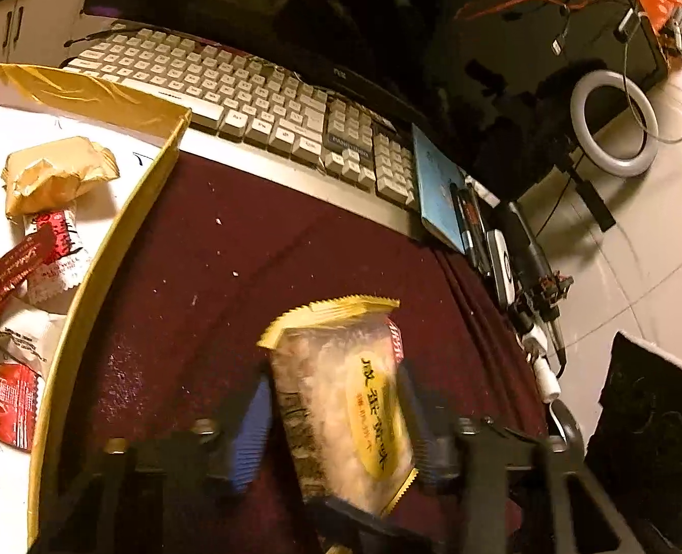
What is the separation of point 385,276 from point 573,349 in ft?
0.99

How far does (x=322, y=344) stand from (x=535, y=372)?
13.35 inches

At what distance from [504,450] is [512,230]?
37.5 cm

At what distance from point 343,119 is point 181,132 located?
19.8cm

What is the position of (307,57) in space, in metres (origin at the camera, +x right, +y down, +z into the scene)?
(-0.038, -0.257, 0.301)

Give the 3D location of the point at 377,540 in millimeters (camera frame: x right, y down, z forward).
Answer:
(11, 79, 70)

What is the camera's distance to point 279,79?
290mm

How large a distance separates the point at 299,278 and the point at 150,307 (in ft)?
0.32

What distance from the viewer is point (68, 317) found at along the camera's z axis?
7.8 cm

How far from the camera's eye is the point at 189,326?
148 millimetres

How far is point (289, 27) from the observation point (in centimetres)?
26.5

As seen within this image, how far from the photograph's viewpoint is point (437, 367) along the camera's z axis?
233 mm

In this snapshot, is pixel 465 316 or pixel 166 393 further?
pixel 465 316

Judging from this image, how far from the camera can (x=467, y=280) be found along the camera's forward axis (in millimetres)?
322

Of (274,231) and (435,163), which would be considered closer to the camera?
(274,231)

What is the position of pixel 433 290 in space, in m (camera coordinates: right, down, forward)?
(0.088, 0.012, 0.291)

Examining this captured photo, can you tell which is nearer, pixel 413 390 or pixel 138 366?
pixel 413 390

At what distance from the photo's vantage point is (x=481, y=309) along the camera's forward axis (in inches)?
12.29

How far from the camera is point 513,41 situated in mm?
250

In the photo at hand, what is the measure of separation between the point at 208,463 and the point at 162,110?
231mm

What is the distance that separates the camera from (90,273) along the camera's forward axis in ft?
0.30

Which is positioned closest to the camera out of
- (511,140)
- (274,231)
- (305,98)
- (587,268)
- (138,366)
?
(138,366)

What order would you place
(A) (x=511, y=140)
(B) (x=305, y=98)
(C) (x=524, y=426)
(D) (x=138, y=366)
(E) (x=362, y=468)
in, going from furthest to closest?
(A) (x=511, y=140)
(B) (x=305, y=98)
(C) (x=524, y=426)
(D) (x=138, y=366)
(E) (x=362, y=468)
